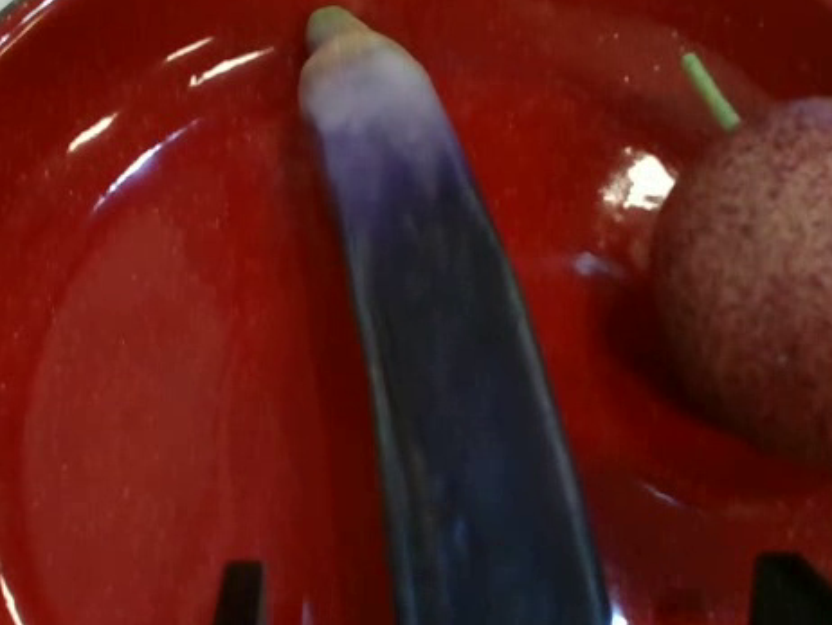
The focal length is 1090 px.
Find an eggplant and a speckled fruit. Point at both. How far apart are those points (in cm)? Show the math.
Eggplant: pixel (465, 438), depth ~ 19.4 cm
Speckled fruit: pixel (780, 274), depth ~ 18.3 cm
Offset in the image plane ~ 5.8 cm
Depth offset = 19.4 - 18.3 = 1.1 cm
Distance = sqrt(offset in the image plane**2 + depth offset**2) = sqrt(5.8**2 + 1.1**2) = 5.9 cm
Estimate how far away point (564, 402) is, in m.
0.232
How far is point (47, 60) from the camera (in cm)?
24.1
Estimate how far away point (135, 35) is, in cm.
24.8
